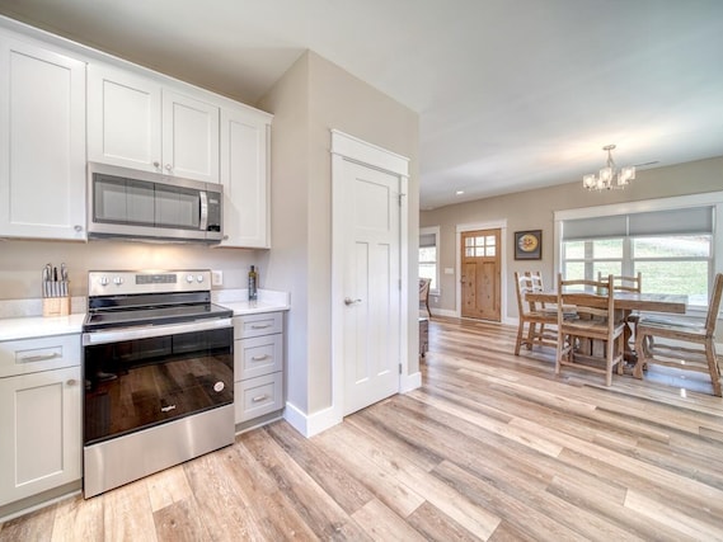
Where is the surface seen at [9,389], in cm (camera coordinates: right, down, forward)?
(-161, 54, 125)

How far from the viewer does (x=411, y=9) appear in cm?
174

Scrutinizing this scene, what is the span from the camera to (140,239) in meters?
1.79

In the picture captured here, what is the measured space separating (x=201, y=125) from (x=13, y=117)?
3.05 feet

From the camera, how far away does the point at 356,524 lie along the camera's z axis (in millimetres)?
1348

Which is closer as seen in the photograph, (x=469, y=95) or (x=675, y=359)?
(x=469, y=95)

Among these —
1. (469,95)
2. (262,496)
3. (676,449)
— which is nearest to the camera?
(262,496)

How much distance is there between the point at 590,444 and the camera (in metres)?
2.04

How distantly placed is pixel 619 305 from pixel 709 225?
101 inches

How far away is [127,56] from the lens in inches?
79.0

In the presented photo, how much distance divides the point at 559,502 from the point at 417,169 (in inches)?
101

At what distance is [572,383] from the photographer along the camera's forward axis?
308 cm

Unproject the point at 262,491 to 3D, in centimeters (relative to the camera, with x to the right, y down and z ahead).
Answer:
(-53, 116, 152)

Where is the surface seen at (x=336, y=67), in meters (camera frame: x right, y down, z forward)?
(-0.20, -1.51, 2.18)

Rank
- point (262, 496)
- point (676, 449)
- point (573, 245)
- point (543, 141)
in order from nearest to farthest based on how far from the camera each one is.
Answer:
1. point (262, 496)
2. point (676, 449)
3. point (543, 141)
4. point (573, 245)

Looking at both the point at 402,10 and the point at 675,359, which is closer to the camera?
the point at 402,10

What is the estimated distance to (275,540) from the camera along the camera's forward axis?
1.25 m

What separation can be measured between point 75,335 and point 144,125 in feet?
4.34

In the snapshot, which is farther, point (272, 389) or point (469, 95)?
point (469, 95)

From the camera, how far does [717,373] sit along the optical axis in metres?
2.87

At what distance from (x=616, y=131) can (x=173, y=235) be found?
445 cm

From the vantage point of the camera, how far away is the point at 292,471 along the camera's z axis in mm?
1677

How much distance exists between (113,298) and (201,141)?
122 centimetres
